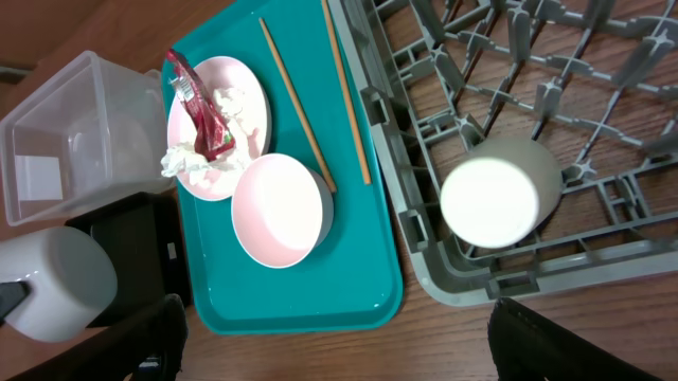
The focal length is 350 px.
Q1. Which of the image's two halves, right or left, should you print if you want the part of the grey rack seen at (464, 279) out of the print?
A1. Left

Q2. If you guide a person sharing the camera's view toward the grey rack seen at (464, 279) by clock directions, with 12 straight ahead, is it closer to 9 o'clock or 3 o'clock?
A2. 3 o'clock

